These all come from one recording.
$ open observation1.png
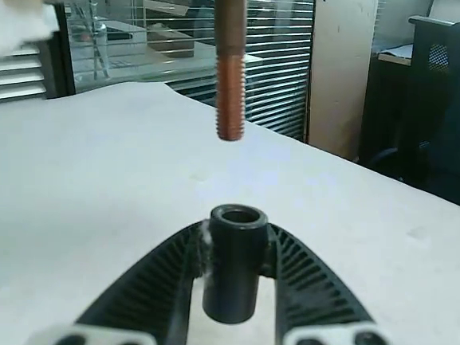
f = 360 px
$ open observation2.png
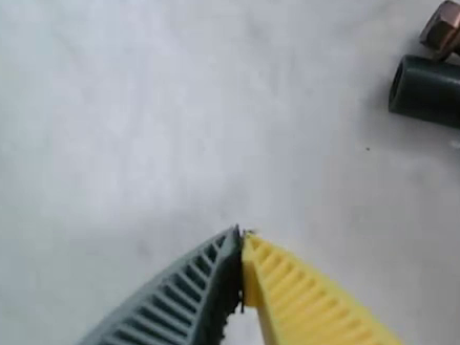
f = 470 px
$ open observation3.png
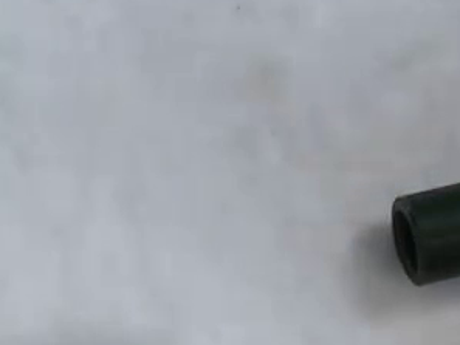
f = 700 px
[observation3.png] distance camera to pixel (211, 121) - 6.1 in
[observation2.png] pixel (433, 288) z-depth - 5.3 in
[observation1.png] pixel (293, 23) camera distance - 43.9 in
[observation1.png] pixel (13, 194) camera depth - 14.9 in
